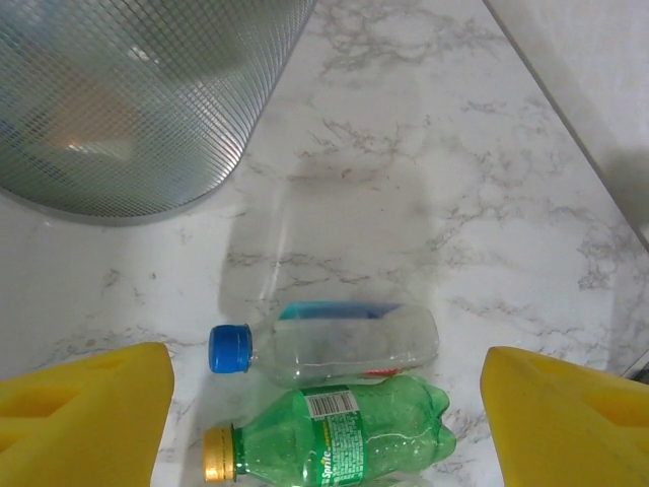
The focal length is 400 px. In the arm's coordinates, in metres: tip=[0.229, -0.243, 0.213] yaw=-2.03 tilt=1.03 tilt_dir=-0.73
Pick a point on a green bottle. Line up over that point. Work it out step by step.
Green bottle: at (335, 435)
Where the gripper would land: (203, 406)
Offset right in the picture ≈ 0.069 m
Offset up in the picture ≈ -0.016 m
Picture right, in the arm's axes = (cos(yaw), sin(yaw)) = (cos(-2.03), sin(-2.03)) = (-0.443, -0.896)
Picture up, in the arm's axes = (-sin(yaw), cos(yaw)) = (0.896, -0.443)
Move = offset right × picture right + offset up × picture up = 0.069 × (-0.443, -0.896) + (-0.016) × (0.896, -0.443) = (-0.045, -0.055) m
Goal = tip + move = (0.229, -0.243) + (-0.045, -0.055) = (0.184, -0.298) m
Length of the move = √((-0.045)² + (-0.055)²) = 0.071 m
Already lined up (within 0.02 m)? 0.071 ≥ 0.02, so no
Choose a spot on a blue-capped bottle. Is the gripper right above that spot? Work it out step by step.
Blue-capped bottle: at (316, 342)
Where the gripper would land: (203, 406)
Offset right in the picture ≈ 0.066 m
Offset up in the picture ≈ 0.043 m
Picture right, in the arm's axes = (cos(yaw), sin(yaw)) = (cos(-2.03), sin(-2.03)) = (-0.443, -0.896)
Picture up, in the arm's axes = (-sin(yaw), cos(yaw)) = (0.896, -0.443)
Move = offset right × picture right + offset up × picture up = 0.066 × (-0.443, -0.896) + 0.043 × (0.896, -0.443) = (0.009, -0.078) m
Goal = tip + move = (0.229, -0.243) + (0.009, -0.078) = (0.238, -0.321) m
Length of the move = √(0.009² + (-0.078)²) = 0.079 m
Lined up (within 0.02 m)? 0.079 ≥ 0.02, so no
